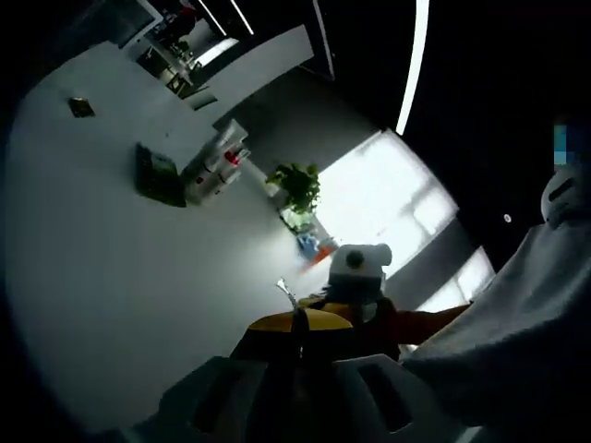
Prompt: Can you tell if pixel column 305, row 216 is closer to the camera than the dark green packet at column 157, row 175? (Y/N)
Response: N

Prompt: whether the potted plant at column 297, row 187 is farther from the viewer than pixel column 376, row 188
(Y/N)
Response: N

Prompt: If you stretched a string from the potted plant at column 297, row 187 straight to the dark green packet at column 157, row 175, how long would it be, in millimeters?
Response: Roughly 1008 millimeters.

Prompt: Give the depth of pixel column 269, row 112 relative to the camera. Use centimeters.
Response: 294.7 centimeters.

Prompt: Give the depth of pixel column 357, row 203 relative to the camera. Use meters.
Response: About 2.616 meters.

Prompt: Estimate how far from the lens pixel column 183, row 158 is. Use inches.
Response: Depth: 17.9 inches.

